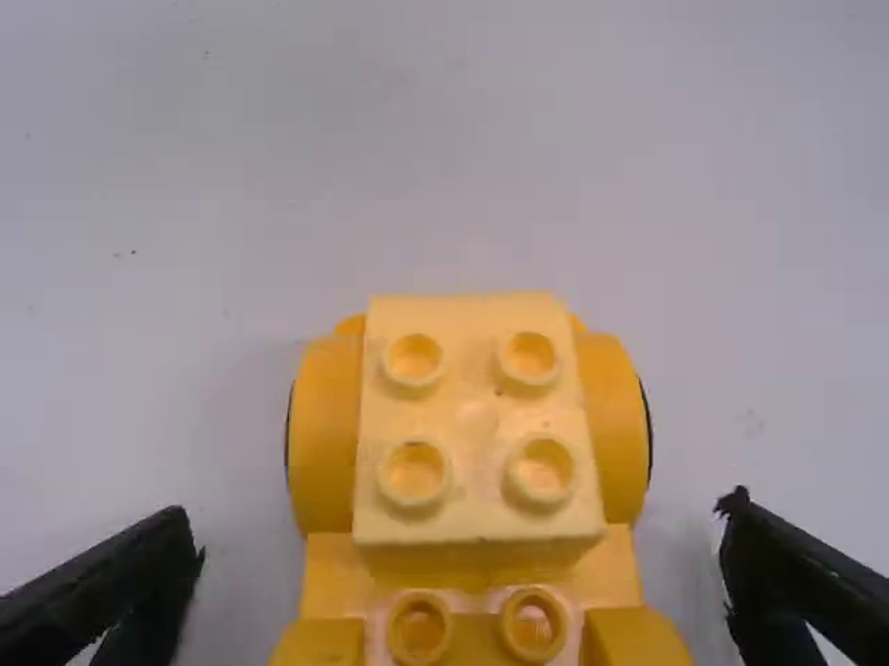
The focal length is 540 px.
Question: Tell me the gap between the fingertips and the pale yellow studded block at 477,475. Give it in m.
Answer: 0.028 m

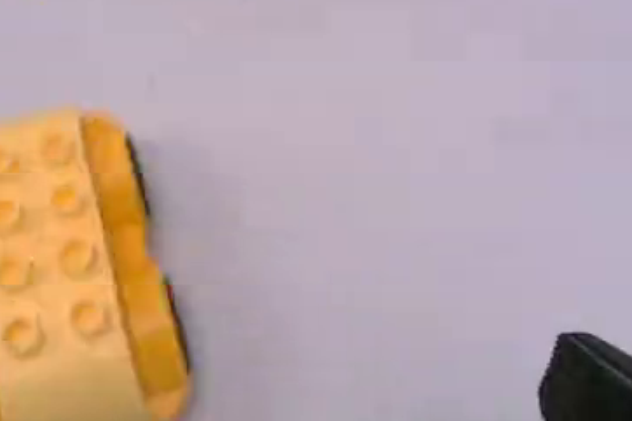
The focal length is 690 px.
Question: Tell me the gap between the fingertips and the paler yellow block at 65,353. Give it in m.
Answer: 0.081 m

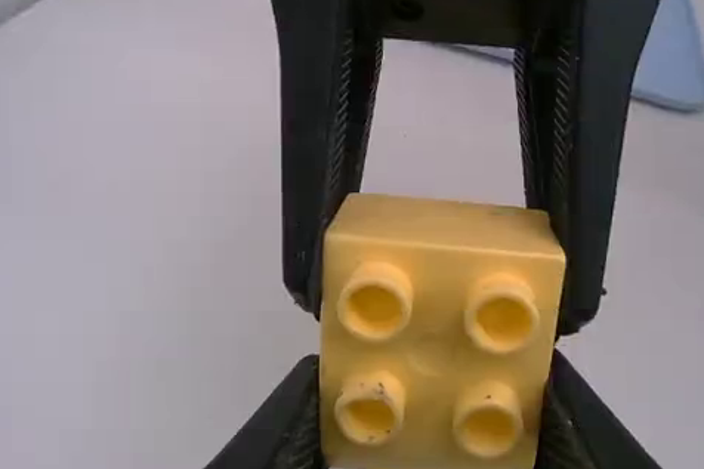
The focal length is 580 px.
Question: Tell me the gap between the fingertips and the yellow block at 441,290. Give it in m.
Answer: 0.026 m

